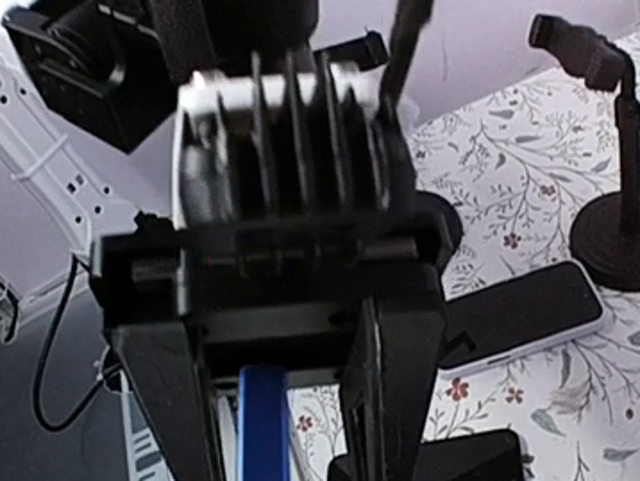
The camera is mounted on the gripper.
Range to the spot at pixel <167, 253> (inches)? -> It's roughly 6.2 inches from the lens.
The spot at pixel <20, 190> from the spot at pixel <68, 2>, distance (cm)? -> About 53.0 centimeters.
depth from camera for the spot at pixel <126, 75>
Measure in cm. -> 21.7 centimeters or so.
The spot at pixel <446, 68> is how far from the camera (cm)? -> Roughly 77.6 centimeters from the viewpoint.
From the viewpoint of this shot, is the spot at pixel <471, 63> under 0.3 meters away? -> No.
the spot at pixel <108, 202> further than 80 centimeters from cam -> No.
